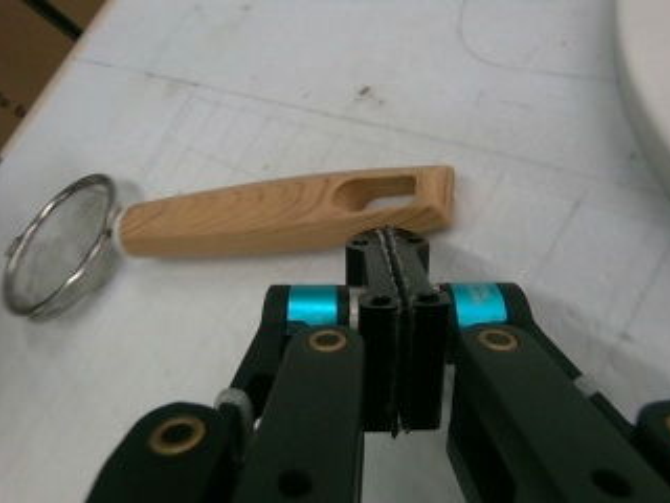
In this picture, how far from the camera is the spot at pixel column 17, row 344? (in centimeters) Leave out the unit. 21.2
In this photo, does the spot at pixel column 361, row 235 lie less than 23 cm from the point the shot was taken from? Yep
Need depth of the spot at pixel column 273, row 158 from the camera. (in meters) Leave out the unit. 0.166
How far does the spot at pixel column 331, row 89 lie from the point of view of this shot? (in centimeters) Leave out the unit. 16.4
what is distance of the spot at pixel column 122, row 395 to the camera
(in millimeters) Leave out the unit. 157
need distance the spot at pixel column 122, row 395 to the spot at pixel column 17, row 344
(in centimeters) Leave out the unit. 9.4
